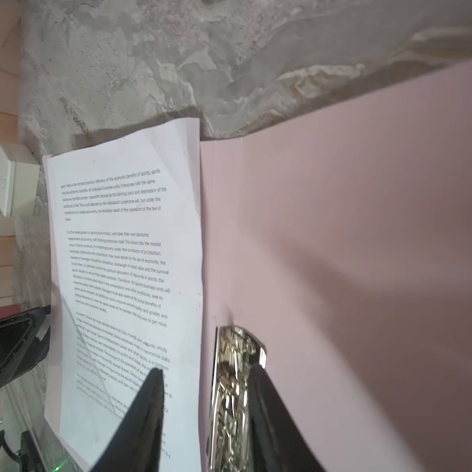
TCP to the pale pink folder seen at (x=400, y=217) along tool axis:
34 millimetres
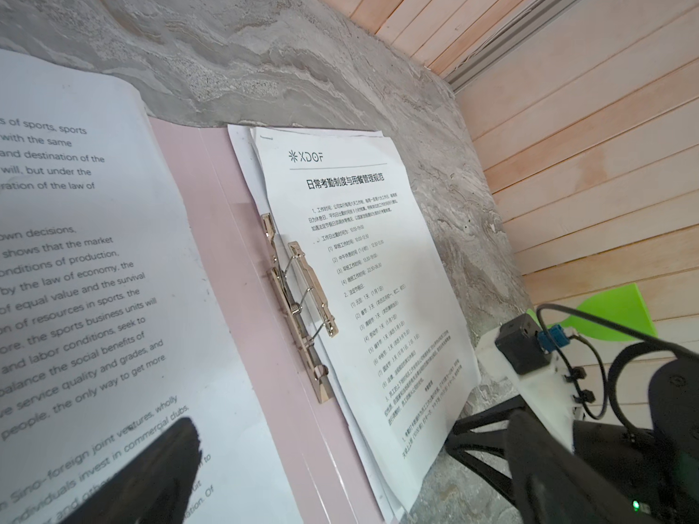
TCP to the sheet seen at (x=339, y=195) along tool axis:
235 millimetres
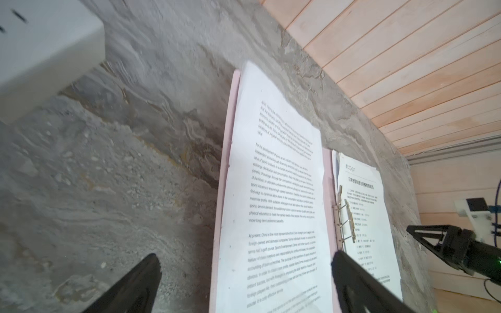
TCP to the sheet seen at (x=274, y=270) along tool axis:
54 millimetres
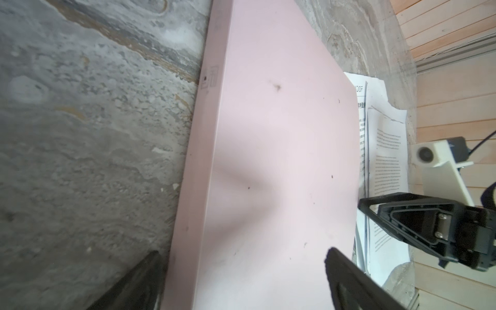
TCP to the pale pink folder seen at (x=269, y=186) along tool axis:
39 millimetres
